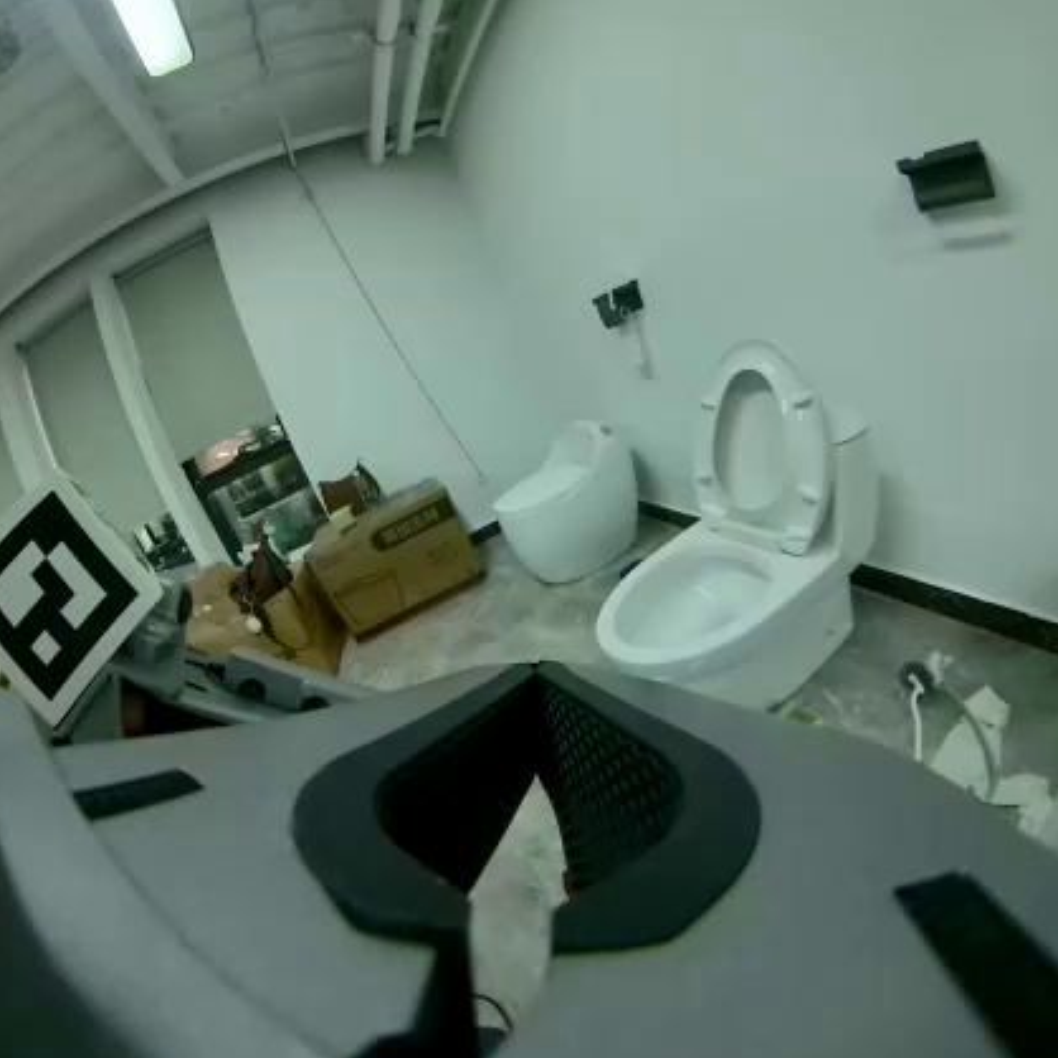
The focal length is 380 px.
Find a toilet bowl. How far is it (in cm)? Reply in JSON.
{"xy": [570, 515], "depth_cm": 156.7}
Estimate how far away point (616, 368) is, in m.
1.679
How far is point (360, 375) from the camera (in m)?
2.092
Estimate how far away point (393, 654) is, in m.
1.603
